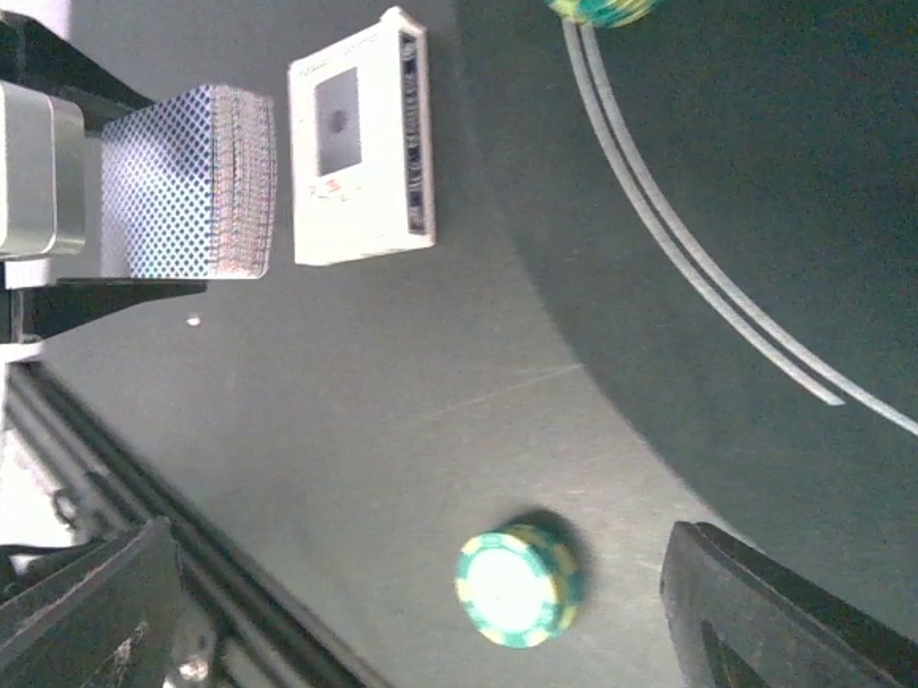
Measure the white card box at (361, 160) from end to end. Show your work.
Physical size ~ 9.1 cm
Edge pixels: (357, 32), (365, 257)
Size in the image = sqrt((365 - 357)**2 + (257 - 32)**2) = 225 px
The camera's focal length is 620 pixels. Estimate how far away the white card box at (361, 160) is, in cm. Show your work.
Distance from the camera = focal length * physical size / size in the image = 620 * 9.1 / 225 = 25.1 cm
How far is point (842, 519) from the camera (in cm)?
16.1
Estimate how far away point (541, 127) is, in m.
0.216
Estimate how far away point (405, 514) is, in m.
0.267
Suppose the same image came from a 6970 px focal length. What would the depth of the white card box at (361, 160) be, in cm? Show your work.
Distance from the camera = focal length * physical size / size in the image = 6970 * 9.1 / 225 = 281.9 cm
